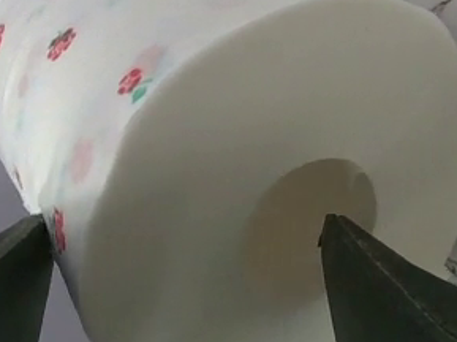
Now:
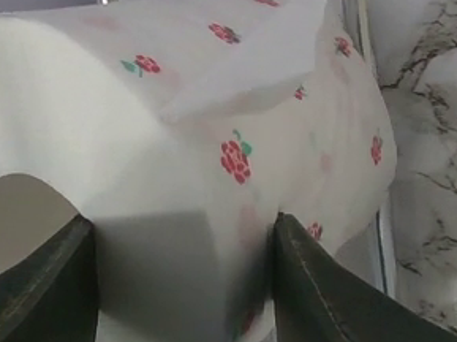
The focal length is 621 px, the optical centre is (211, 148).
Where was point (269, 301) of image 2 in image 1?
on the gripper
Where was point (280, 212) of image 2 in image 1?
moved
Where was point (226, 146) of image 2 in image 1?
hidden
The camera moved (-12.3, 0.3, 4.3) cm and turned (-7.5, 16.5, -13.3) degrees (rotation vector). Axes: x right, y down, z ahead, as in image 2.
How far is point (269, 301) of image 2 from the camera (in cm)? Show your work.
In image 1: it moves with the camera, so can't triangulate
Depth ≈ 13.9 cm
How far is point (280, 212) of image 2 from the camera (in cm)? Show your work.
In image 1: it moved, so can't triangulate
Depth ≈ 13.9 cm
